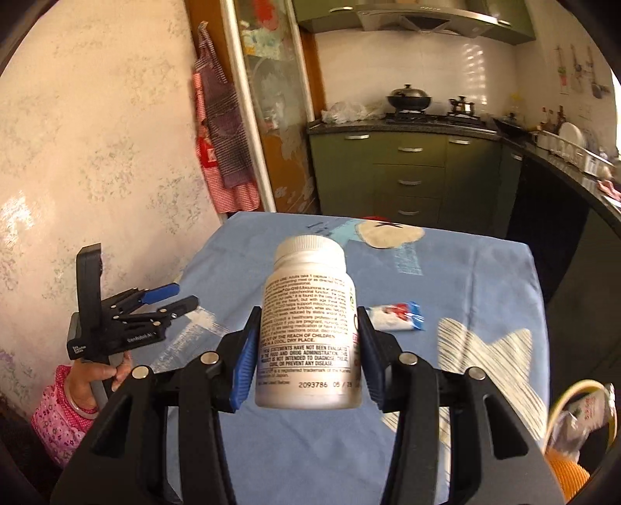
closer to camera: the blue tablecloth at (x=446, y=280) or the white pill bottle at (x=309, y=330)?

The white pill bottle.

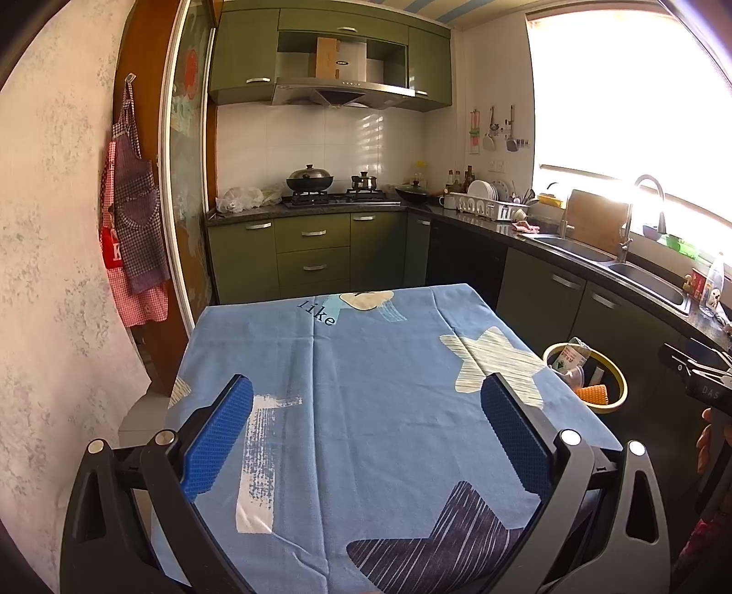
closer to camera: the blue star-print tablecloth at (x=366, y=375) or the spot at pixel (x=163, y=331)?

The blue star-print tablecloth at (x=366, y=375).

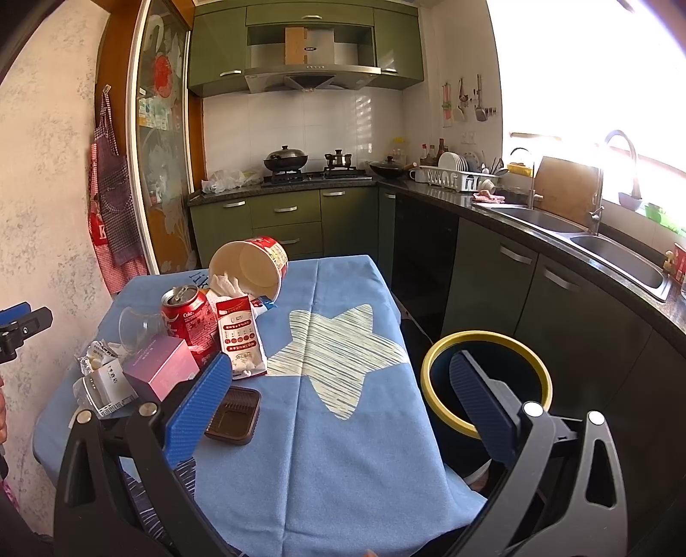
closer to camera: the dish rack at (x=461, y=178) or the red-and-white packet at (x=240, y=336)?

The red-and-white packet.

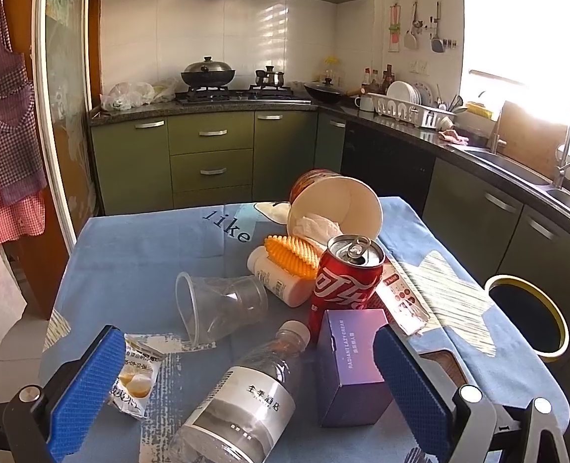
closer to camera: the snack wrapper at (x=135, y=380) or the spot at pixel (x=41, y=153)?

The snack wrapper at (x=135, y=380).

